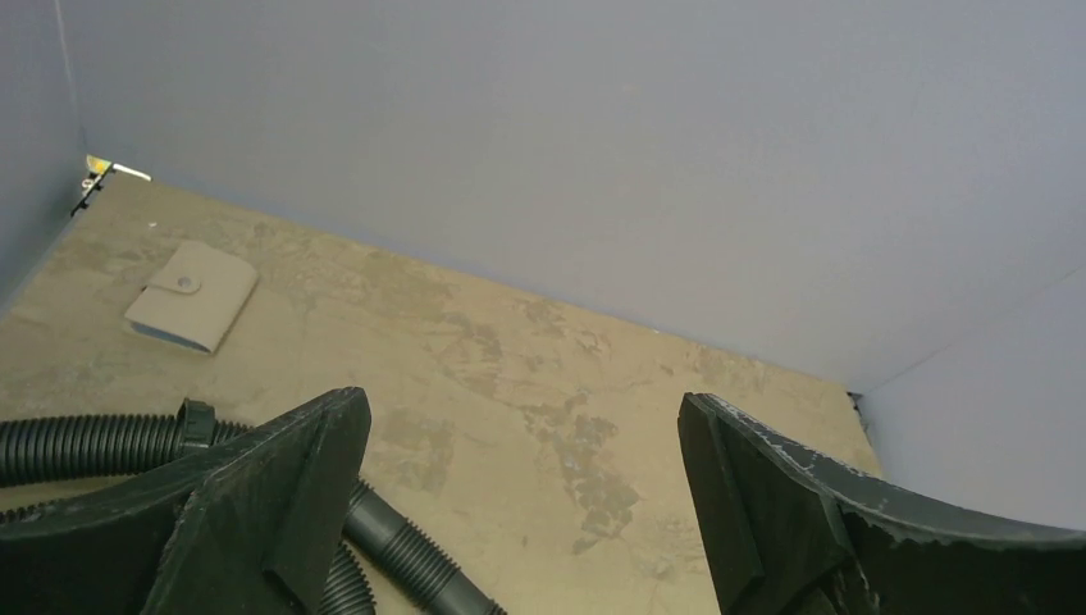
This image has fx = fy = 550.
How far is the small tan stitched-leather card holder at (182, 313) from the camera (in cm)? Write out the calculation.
Actual span ≈ 8.5 cm
Edges: (154, 274), (231, 322)
Span in pixels = sqrt((231 - 154)^2 + (322 - 274)^2) = 91 px
Distance = focal length * actual span / span in pixels = 550 * 8.5 / 91 = 51.4 cm
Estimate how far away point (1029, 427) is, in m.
0.764
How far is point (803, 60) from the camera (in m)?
0.533
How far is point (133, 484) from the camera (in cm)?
8.3
